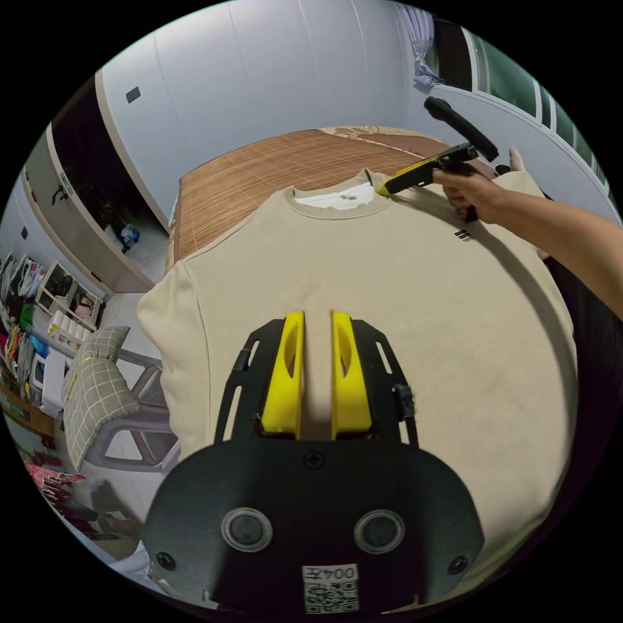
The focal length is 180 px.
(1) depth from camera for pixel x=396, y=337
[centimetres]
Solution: 17.4cm
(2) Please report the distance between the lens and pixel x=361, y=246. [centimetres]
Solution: 23.7cm
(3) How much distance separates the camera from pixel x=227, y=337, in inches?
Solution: 7.2in
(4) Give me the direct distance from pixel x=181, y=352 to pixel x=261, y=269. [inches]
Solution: 5.6in
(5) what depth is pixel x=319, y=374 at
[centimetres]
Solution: 16.2cm
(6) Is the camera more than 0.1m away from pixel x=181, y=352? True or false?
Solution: true
